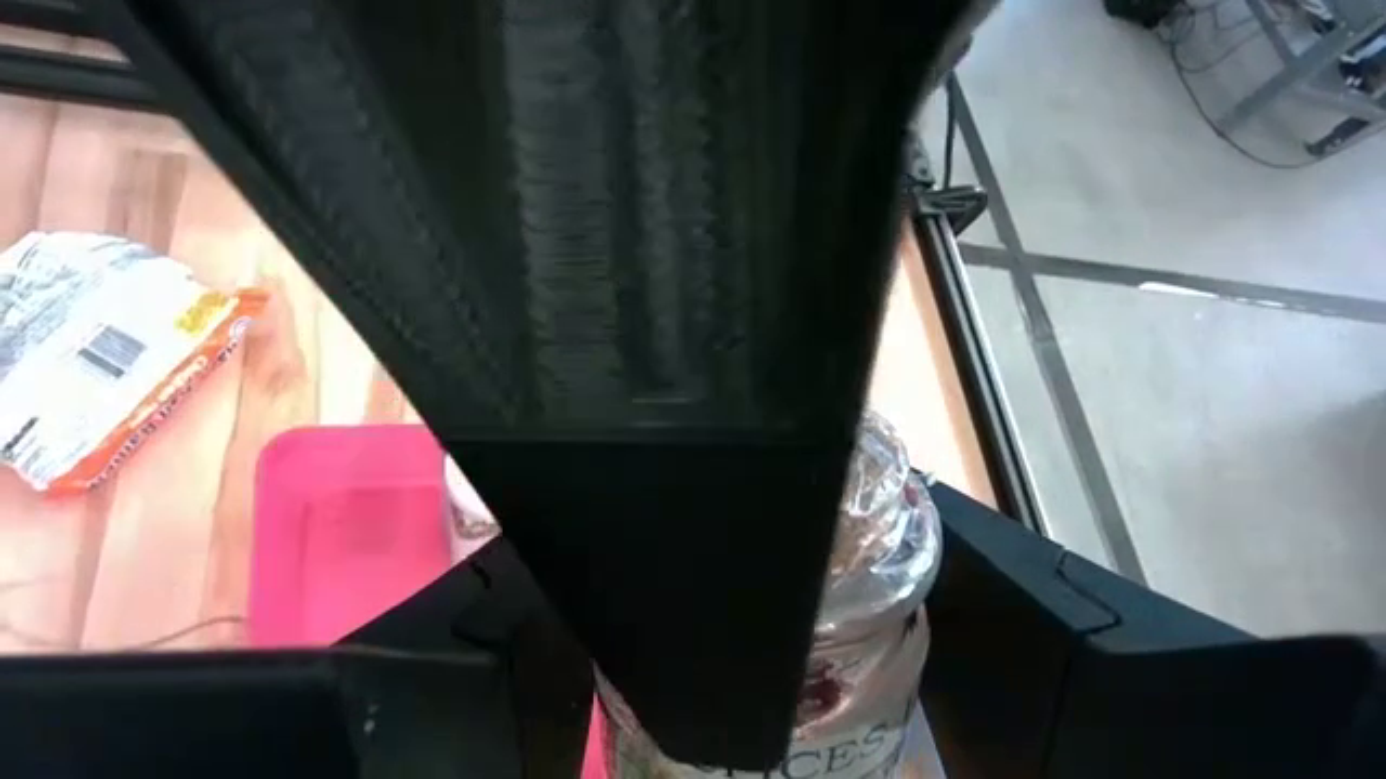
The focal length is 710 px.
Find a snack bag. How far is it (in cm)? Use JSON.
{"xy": [118, 332], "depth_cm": 33.3}
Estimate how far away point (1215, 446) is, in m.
1.933
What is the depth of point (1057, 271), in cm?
205.1
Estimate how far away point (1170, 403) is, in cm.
194.7
